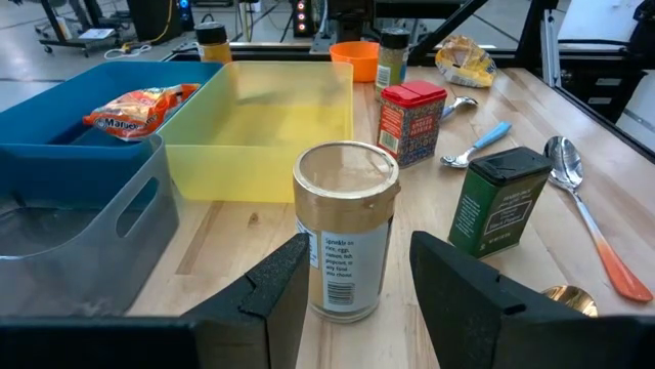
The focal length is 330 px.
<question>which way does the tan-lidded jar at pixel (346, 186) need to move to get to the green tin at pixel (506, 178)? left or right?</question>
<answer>Right</answer>
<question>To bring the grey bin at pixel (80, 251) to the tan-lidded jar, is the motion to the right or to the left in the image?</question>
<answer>Right</answer>
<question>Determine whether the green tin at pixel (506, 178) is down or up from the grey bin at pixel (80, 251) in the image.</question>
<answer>Up</answer>
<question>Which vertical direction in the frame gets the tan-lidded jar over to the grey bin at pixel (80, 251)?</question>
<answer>Down</answer>
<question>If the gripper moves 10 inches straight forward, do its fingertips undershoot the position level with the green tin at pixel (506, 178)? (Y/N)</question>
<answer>N</answer>
